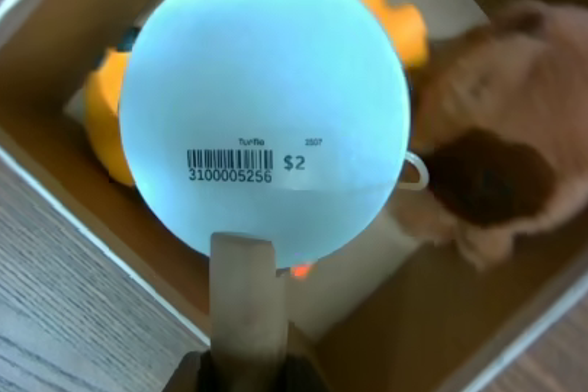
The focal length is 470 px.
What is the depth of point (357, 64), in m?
0.069
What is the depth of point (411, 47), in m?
0.180
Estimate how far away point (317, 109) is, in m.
0.070
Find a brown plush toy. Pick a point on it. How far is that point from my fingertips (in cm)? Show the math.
Where the fingertips would meet: pixel (243, 382), depth ≈ 9.5 cm
Brown plush toy: pixel (530, 89), depth ≈ 13.9 cm
Forward = object depth - fingertip depth = 13.9 - 9.5 = 4.4 cm
Right of the fingertips ≈ 8.5 cm
Down from the fingertips ≈ -7.1 cm
Straight-line distance = √(forward² + right² + down²) = √(4.4² + 8.5² + (-7.1)²) = 11.9 cm
